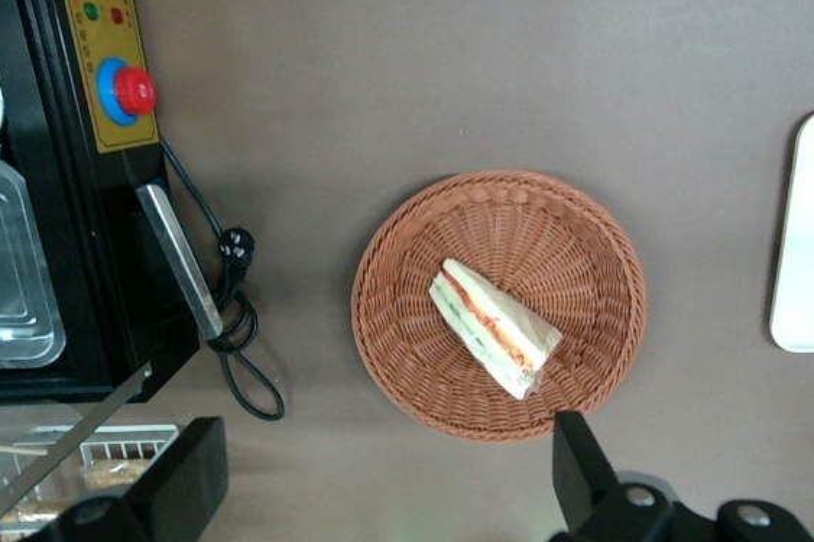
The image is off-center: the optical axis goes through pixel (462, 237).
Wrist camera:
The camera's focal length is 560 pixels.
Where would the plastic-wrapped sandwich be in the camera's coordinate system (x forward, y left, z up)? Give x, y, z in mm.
517, -40, -90

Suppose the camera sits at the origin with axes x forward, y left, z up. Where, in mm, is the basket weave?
576, -66, 7

